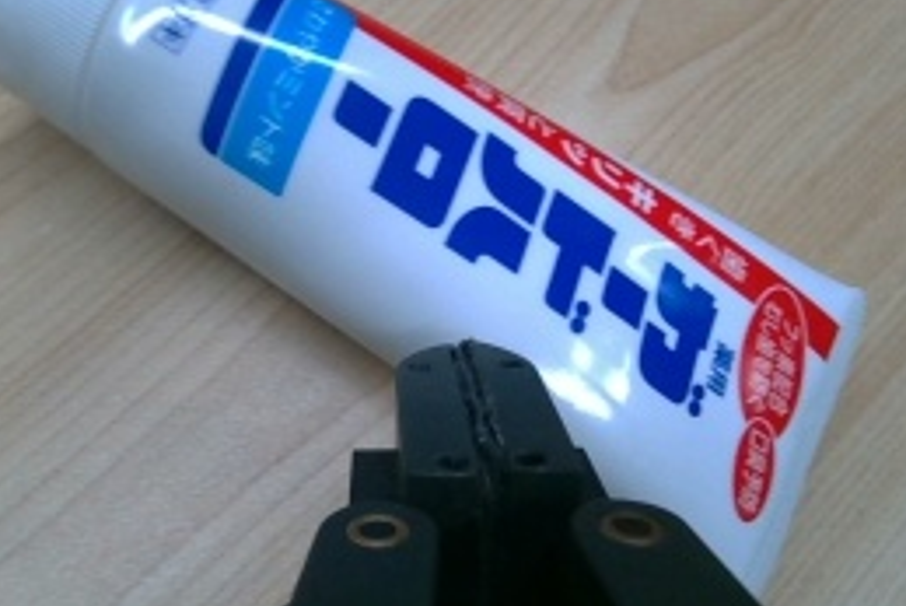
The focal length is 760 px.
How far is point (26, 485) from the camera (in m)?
0.122
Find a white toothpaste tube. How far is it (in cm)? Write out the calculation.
Pixel: (400, 194)
Edges: (326, 317), (474, 79)
Size in the image = sqrt((474 - 326)**2 + (317 - 79)**2) = 280 px
Real size ~ 4.3 cm
Distance from the camera = focal length * real size / size in the image = 760 * 4.3 / 280 = 11.7 cm
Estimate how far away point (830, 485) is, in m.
0.134
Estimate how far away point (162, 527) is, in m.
0.122
